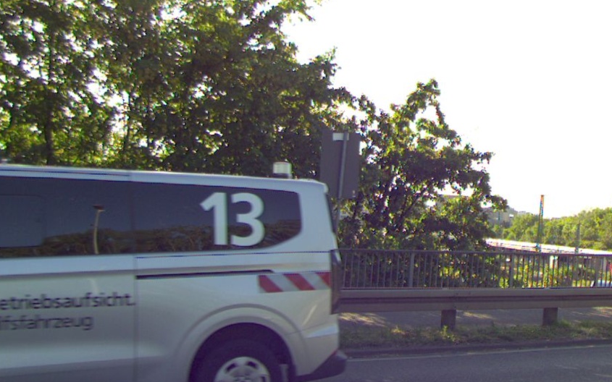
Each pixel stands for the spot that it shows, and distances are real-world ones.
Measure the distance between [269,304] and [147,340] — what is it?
0.94 m

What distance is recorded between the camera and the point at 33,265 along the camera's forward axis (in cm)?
523

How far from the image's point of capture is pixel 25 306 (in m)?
5.12

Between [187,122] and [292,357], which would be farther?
[187,122]

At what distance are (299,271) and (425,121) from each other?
45.4 feet

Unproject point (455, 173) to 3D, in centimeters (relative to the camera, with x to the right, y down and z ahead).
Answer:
(342, -39, 1606)

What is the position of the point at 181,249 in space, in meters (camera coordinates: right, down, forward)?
(-0.93, 0.44, 5.55)

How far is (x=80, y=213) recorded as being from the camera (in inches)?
211

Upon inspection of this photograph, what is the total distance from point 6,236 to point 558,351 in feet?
22.8

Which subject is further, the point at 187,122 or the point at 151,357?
the point at 187,122

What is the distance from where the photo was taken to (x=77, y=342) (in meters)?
5.20

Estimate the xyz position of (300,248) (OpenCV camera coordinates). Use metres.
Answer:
(-0.03, 0.45, 5.86)

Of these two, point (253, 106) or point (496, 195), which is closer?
point (253, 106)

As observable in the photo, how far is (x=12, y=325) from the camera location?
16.7 ft

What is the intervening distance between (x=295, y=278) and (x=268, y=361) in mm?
672

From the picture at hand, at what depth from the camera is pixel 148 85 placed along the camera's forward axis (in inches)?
512

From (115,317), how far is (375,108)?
11799 mm

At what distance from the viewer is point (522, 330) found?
10427 millimetres

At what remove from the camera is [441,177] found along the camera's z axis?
53.1ft

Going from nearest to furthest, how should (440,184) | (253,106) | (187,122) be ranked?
(253,106) → (187,122) → (440,184)

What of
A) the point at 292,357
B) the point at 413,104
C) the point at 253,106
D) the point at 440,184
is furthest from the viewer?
the point at 413,104

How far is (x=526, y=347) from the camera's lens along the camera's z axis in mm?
9425

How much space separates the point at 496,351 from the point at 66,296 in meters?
5.89
